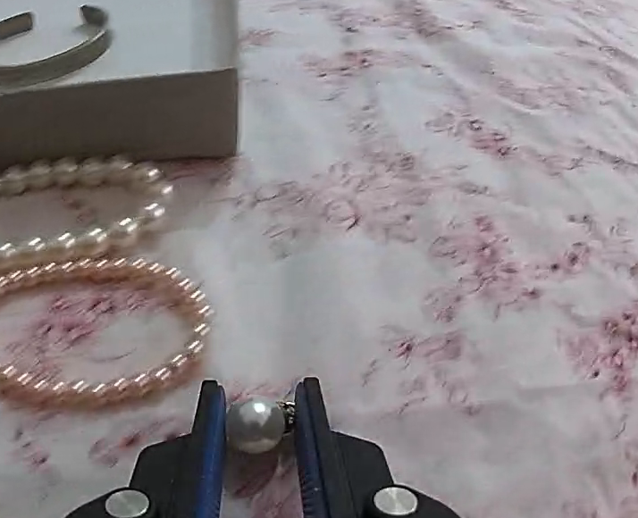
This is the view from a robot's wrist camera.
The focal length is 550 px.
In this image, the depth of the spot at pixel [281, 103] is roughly 210 mm.
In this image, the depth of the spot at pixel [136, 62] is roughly 219 mm.
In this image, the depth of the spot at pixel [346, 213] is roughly 174 mm.
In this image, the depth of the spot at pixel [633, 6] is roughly 366 mm.
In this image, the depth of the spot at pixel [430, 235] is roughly 171 mm.
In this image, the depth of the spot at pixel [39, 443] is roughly 115 mm.
